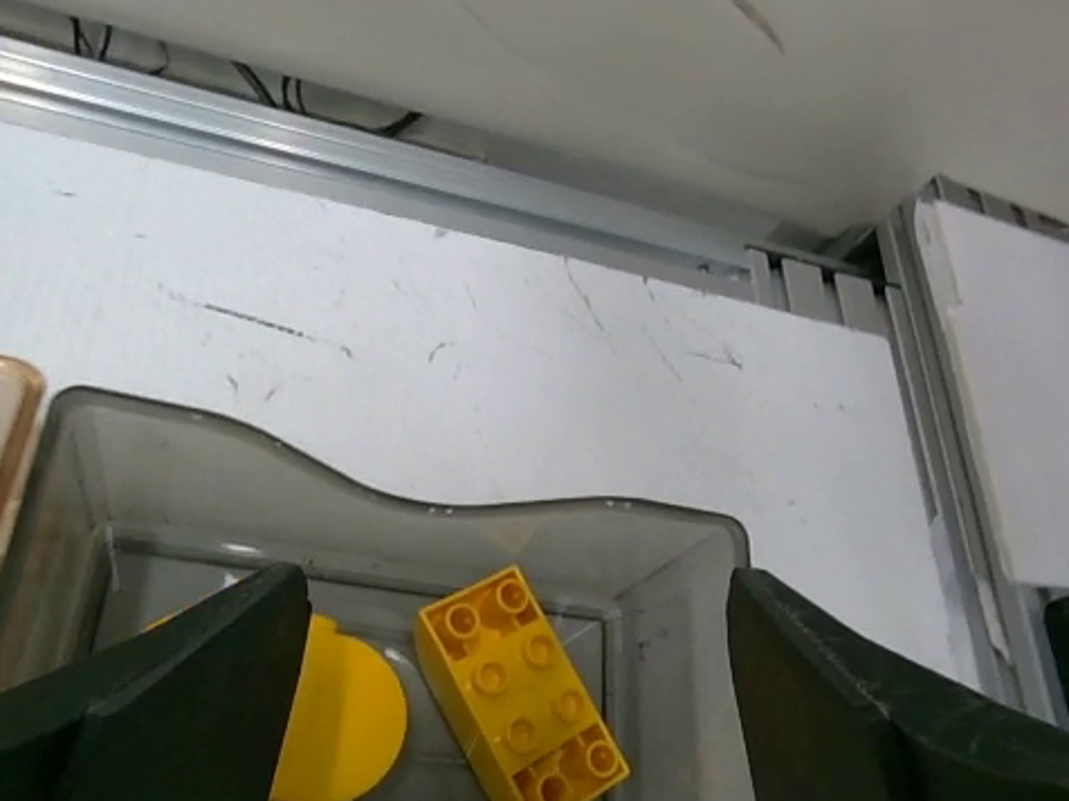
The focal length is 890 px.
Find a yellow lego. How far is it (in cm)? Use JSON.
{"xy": [540, 748], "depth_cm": 22.3}
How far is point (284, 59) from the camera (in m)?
0.357
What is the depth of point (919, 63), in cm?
36.5
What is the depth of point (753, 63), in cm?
36.4
